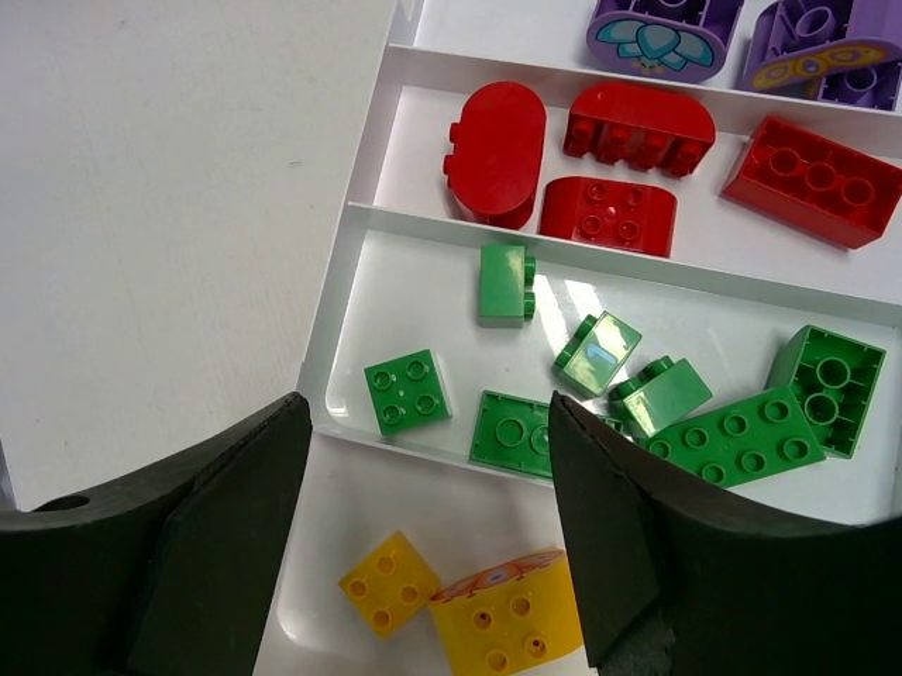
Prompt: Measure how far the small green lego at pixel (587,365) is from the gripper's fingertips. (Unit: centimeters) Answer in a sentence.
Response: The separation between the fingertips and the small green lego at pixel (587,365) measures 10.2 cm.

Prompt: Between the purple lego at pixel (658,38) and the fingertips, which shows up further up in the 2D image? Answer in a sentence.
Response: In the 2D image, the purple lego at pixel (658,38) appears further up.

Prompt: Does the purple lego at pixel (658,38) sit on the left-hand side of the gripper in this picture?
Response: no

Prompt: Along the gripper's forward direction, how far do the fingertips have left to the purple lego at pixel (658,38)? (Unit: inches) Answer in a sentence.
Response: Looking down the gripper's axis, the fingertips are behind the purple lego at pixel (658,38) by 7.0 in.

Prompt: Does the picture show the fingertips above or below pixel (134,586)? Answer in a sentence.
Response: The fingertips appear above pixel (134,586) in the picture.

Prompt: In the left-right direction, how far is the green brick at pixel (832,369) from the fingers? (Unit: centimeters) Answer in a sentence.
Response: Seen from the wrist camera, the green brick at pixel (832,369) is offset from the fingertips by 16.8 cm to the right.

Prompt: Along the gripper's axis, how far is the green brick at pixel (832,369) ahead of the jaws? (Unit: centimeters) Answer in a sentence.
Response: Along the tool axis, the green brick at pixel (832,369) sits beyond the tool tip by 5.8 cm.

